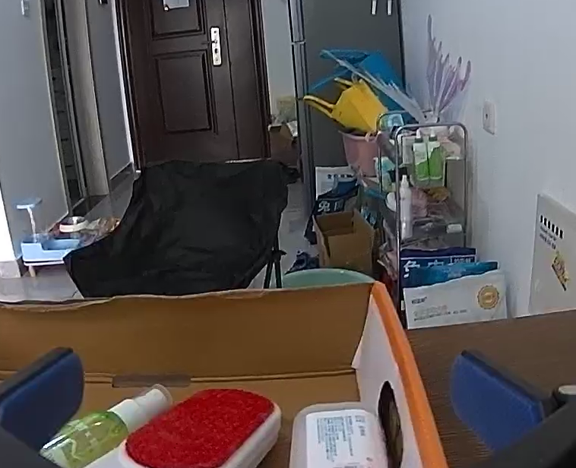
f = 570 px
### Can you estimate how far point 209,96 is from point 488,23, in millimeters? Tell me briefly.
The distance separating point 488,23 and point 209,96 is roughly 3197 millimeters.

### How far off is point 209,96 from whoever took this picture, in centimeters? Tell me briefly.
Looking through the camera, point 209,96 is about 443 centimeters away.

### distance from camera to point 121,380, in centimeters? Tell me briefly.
The distance between the lens and point 121,380 is 39 centimeters.

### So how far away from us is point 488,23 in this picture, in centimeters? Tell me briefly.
Point 488,23 appears at a camera distance of 151 centimeters.

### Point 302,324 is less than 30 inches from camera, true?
yep

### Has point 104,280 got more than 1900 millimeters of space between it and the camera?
nope

